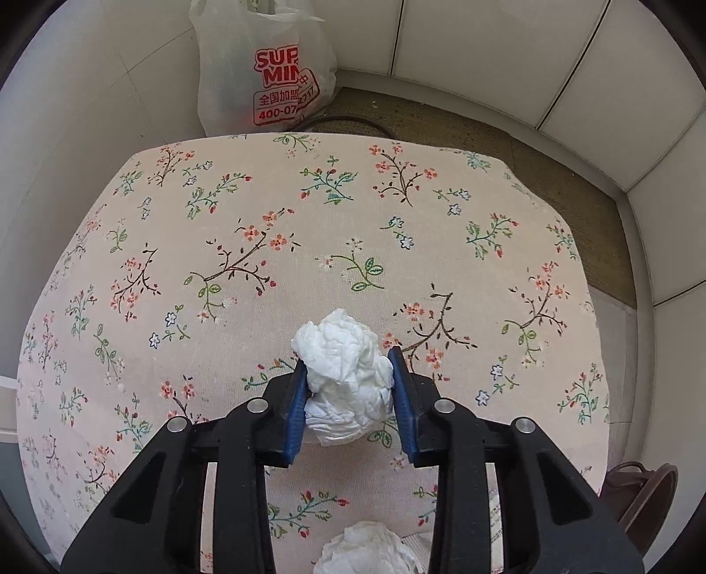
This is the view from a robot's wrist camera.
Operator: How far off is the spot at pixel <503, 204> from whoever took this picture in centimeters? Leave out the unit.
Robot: 18.3
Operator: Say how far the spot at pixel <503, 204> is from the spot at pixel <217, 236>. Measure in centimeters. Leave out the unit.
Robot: 20.9
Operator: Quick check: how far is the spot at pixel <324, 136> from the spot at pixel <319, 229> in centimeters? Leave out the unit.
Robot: 8.9
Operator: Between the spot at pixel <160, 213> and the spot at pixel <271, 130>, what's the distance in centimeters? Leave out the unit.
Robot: 43.7
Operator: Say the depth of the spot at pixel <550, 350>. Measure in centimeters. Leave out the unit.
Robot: 14.8
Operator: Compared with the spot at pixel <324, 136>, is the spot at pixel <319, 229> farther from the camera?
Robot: no
